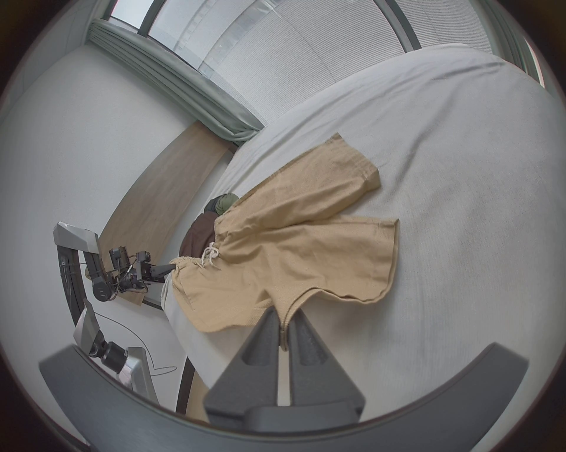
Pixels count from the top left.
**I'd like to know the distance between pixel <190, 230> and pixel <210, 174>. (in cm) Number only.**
78.3

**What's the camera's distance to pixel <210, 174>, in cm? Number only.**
117.9

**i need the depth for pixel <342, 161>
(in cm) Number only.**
26.6

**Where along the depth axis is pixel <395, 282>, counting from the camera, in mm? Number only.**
135

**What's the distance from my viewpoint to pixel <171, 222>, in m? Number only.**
0.855

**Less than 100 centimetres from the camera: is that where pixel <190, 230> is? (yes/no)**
yes

